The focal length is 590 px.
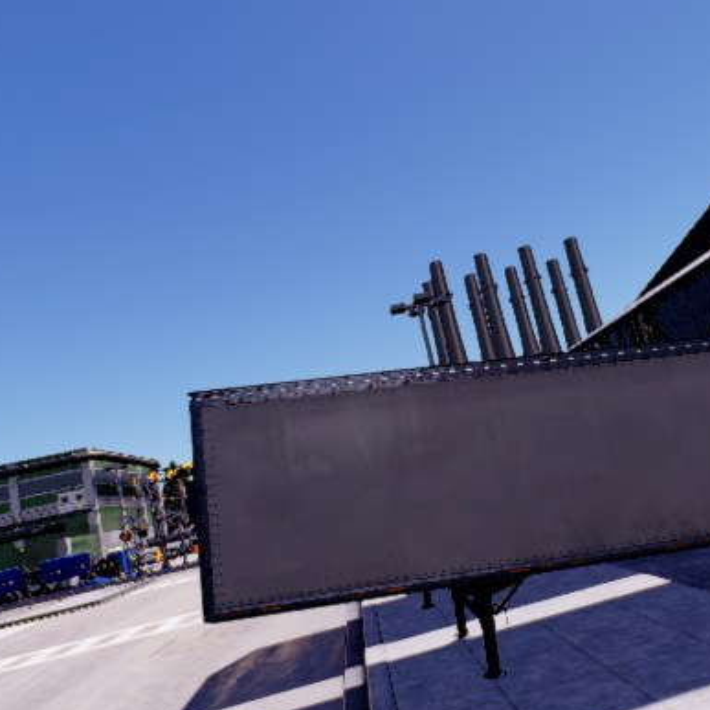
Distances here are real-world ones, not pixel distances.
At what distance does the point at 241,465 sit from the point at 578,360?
4.75 metres

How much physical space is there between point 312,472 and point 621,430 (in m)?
4.21

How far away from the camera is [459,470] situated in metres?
7.57

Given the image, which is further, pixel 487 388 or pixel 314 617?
pixel 314 617

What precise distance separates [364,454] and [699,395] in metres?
4.78

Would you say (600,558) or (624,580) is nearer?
(600,558)

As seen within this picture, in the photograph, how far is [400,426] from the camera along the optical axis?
7710 millimetres

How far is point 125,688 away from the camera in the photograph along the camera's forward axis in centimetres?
1267

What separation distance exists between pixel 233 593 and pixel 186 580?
112 feet

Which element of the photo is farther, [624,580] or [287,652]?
[287,652]

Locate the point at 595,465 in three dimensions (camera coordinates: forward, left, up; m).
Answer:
(7.58, -3.26, -1.51)

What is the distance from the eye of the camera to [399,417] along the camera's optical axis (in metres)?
7.74

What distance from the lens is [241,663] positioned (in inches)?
487

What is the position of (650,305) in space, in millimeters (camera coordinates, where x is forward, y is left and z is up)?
(12796, -6731, 1081)

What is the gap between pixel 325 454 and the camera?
7.62m

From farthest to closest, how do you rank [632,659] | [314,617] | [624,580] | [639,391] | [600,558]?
1. [314,617]
2. [624,580]
3. [639,391]
4. [600,558]
5. [632,659]

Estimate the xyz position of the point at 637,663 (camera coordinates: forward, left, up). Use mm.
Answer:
(6382, -3298, -3618)

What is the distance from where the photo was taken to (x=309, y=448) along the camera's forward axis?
25.1 feet

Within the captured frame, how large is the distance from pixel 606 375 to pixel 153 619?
21299 millimetres

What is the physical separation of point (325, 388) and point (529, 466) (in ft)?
9.54

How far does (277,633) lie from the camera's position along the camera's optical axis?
14460 millimetres

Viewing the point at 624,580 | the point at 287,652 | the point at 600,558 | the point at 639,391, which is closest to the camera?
the point at 600,558

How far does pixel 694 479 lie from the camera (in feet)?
24.7
